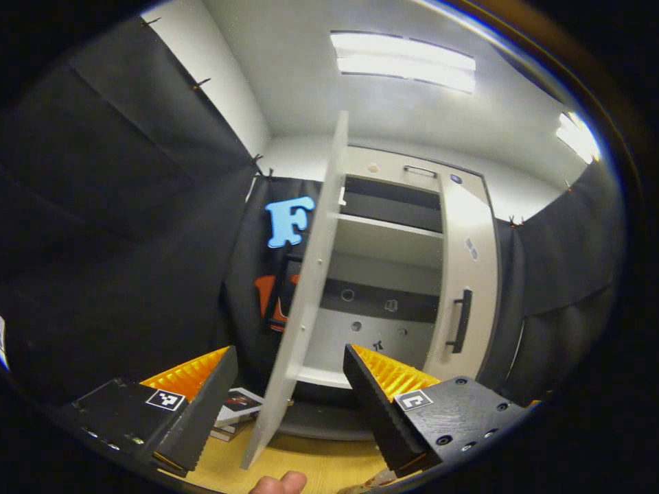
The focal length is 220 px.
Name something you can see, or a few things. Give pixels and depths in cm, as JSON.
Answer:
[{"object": "white cabinet", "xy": [386, 237], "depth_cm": 57.3}]

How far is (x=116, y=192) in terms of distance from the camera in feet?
1.30

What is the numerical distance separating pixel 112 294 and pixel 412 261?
1007mm

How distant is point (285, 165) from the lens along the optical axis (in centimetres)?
209.6

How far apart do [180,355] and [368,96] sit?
245.5 cm

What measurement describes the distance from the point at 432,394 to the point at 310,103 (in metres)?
2.31

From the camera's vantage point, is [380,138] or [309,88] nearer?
[309,88]

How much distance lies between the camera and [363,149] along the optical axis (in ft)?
2.09

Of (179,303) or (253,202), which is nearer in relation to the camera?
(179,303)

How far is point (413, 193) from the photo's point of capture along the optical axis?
610 mm

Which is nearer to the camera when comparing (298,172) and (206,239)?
(206,239)

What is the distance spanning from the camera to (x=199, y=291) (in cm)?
90.1

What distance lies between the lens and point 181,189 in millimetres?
689

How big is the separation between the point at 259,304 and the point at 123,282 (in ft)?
2.44

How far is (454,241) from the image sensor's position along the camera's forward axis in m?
0.49

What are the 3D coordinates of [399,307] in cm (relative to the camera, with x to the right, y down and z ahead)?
(23.9, 22.3, 69.2)

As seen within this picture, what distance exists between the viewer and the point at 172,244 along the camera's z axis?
2.332 feet

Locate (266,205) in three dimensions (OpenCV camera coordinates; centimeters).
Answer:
(-40.3, -30.6, 136.8)
